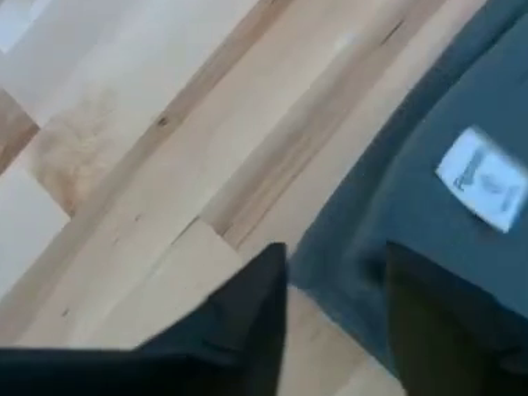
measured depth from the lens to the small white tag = 6 inches
